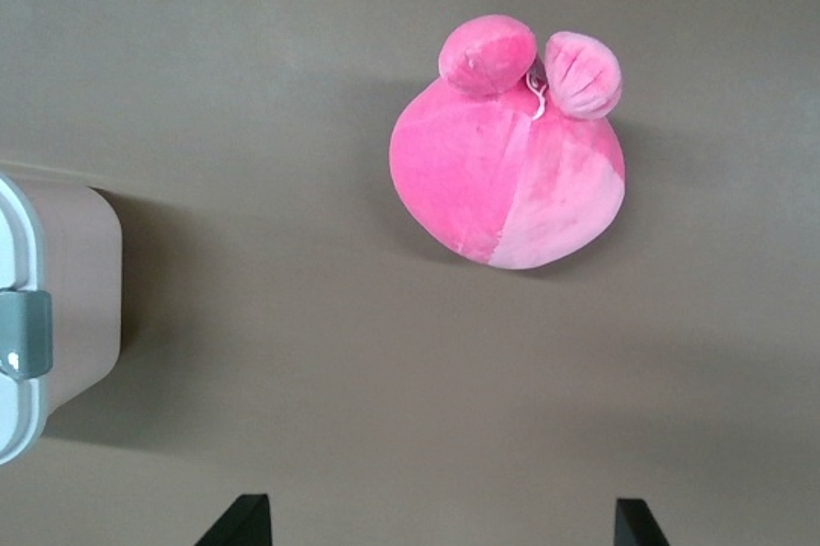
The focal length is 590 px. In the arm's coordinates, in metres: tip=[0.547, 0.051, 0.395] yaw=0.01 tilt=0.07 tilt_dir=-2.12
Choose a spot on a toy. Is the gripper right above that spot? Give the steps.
Toy: at (509, 168)
Where the gripper would land: (488, 288)
Gap right in the image ≈ 0.019 m
Gap up in the image ≈ 0.105 m
Image right, in the arm's axes = (cos(yaw), sin(yaw)) = (cos(0.01), sin(0.01)) = (1.000, 0.010)
Image up, in the arm's axes = (-sin(yaw), cos(yaw)) = (-0.010, 1.000)
Move = gap right * image right + gap up * image up = 0.019 * (1.000, 0.010) + 0.105 * (-0.010, 1.000) = (0.018, 0.105) m
Target = tip + move = (0.547, 0.051) + (0.018, 0.105) = (0.565, 0.156) m
Distance to move = sqrt(0.018^2 + 0.105^2) = 0.107 m
Lined up (within 0.02 m)? 0.107 >= 0.02, so no
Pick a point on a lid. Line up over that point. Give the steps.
Lid: at (24, 301)
Where the gripper would land: (488, 288)
Gap right in the image ≈ -0.323 m
Gap up in the image ≈ 0.020 m (as if seen from straight overhead; perspective puts the point's pixel below the landing spot)
Image right, in the arm's axes = (cos(yaw), sin(yaw)) = (cos(0.01), sin(0.01)) = (1.000, 0.010)
Image up, in the arm's axes = (-sin(yaw), cos(yaw)) = (-0.010, 1.000)
Move = gap right * image right + gap up * image up = -0.323 * (1.000, 0.010) + 0.020 * (-0.010, 1.000) = (-0.323, 0.017) m
Target = tip + move = (0.547, 0.051) + (-0.323, 0.017) = (0.224, 0.068) m
Distance to move = sqrt((-0.323)^2 + 0.017^2) = 0.323 m
Lined up to begin with (within 0.02 m)? 0.323 >= 0.02, so no
